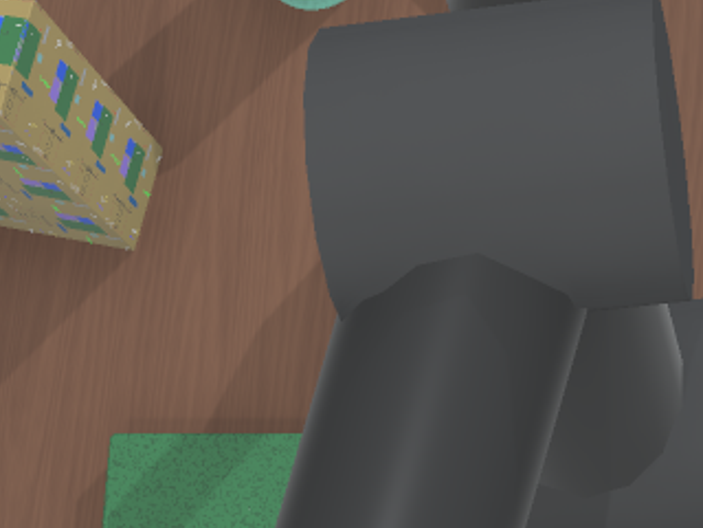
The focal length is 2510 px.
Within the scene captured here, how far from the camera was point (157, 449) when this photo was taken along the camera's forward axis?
129.1 cm

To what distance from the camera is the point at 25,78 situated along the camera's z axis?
3.870 feet

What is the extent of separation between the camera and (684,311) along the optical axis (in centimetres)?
106.2

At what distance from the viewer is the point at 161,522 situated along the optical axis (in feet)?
4.196

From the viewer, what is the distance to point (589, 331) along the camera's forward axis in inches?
35.90

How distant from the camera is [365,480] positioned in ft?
2.751

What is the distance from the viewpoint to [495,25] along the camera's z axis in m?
0.847
